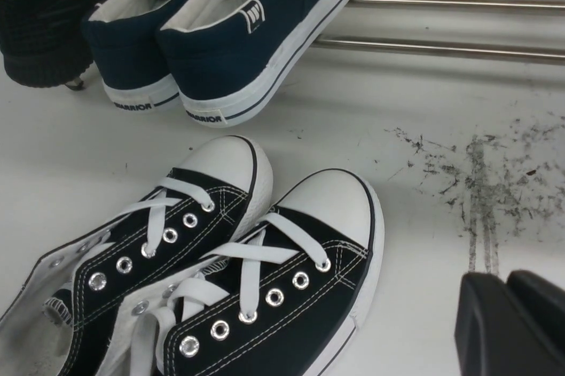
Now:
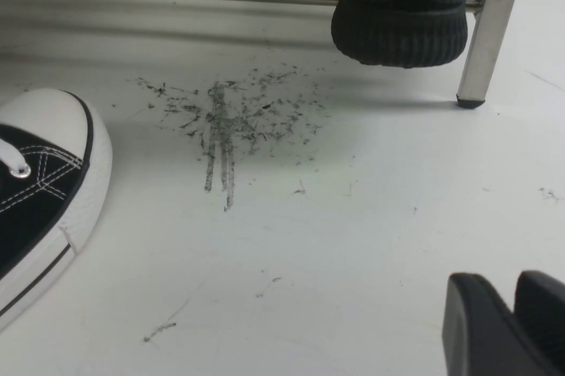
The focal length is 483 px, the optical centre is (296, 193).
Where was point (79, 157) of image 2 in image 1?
[365, 247]
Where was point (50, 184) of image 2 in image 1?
[345, 276]
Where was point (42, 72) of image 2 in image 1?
[311, 117]
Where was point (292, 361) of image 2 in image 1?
out of view
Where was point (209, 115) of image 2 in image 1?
[468, 179]
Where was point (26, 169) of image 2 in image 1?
[327, 263]
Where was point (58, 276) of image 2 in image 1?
[344, 349]
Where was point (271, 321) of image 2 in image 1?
out of view
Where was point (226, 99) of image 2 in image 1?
[486, 159]
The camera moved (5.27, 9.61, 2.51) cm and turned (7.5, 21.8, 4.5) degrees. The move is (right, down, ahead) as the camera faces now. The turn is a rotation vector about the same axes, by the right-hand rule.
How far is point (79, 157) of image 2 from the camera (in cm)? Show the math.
Match in image 1: (365, 247)
Lens distortion: small
Corrected for the turn = (365, 247) rotated by (-7.5, -21.8, -4.5) degrees = (185, 316)
Shift in y = 316 - 157 = 159 px
Pixels from centre = 316 - 193 = 123 px
Depth = (focal length * move down - pixels from centre * move ahead) / shift = (483 * 9.61 - 123 * 2.51) / 159 = (4641.63 - 308.73) / 159 = 4332.9 / 159 = 27.3 cm
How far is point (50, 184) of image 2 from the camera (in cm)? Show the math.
Match in image 1: (345, 276)
Lens distortion: small
Corrected for the turn = (345, 276) rotated by (-7.5, -21.8, -4.5) degrees = (166, 351)
Shift in y = 351 - 184 = 167 px
Pixels from centre = 351 - 193 = 158 px
Depth = (focal length * move down - pixels from centre * move ahead) / shift = (483 * 9.61 - 158 * 2.51) / 167 = (4641.63 - 396.58) / 167 = 4245.05 / 167 = 25.4 cm
